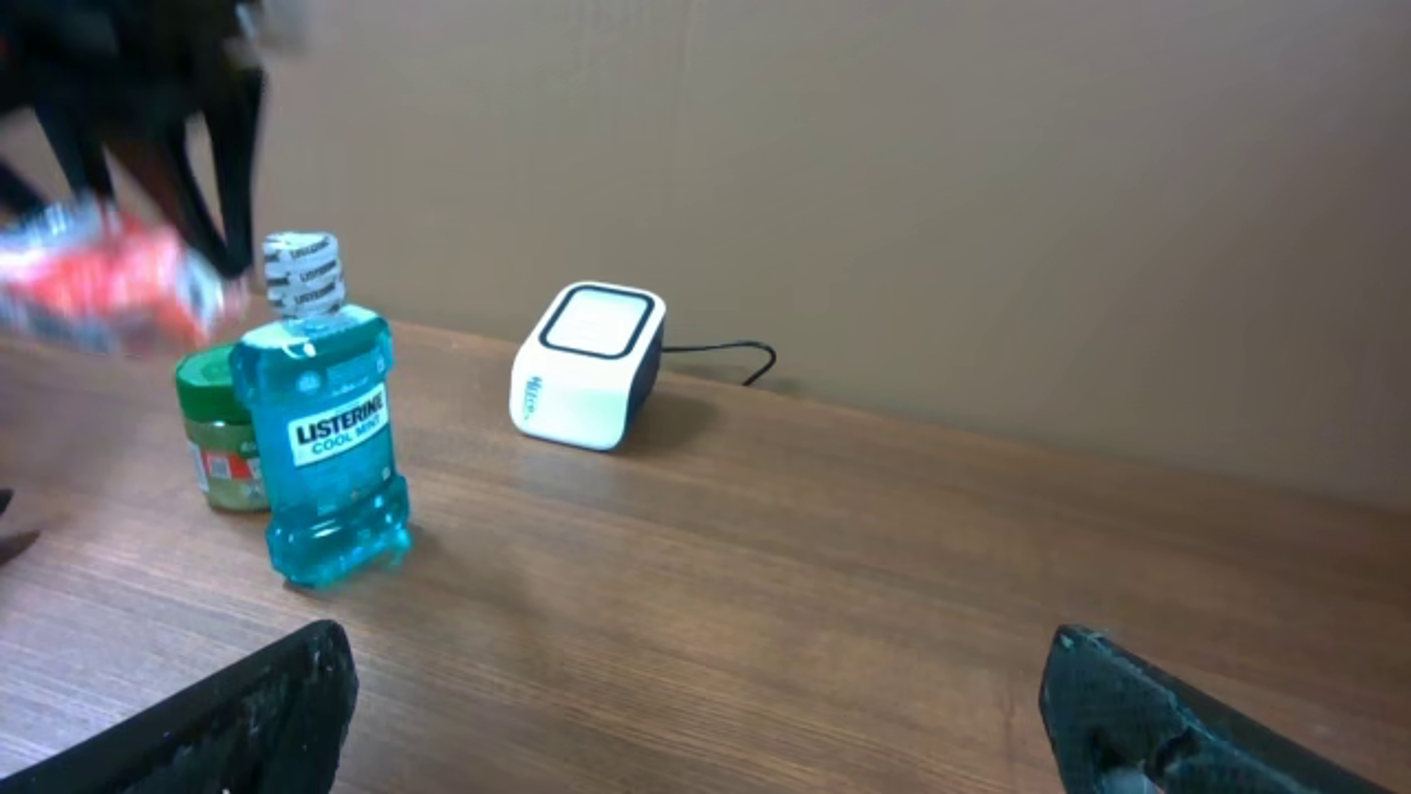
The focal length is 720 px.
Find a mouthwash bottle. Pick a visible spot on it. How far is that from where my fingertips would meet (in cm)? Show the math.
Where the fingertips would meet: at (697, 657), depth: about 9.5 cm
Mouthwash bottle: at (311, 362), depth: about 32.5 cm
Ahead = object depth - fingertip depth = 32.5 - 9.5 = 23.0 cm
Right of the fingertips: about -17.6 cm
Down from the fingertips: about -4.9 cm
Straight-line distance = sqrt(ahead^2 + right^2 + down^2) = sqrt(23.0^2 + (-17.6)^2 + (-4.9)^2) = 29.4 cm
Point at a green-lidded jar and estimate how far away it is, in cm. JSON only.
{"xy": [217, 417], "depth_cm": 38.4}
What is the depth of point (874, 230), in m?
0.592
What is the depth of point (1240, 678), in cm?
36.9
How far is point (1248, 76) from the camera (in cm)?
48.8
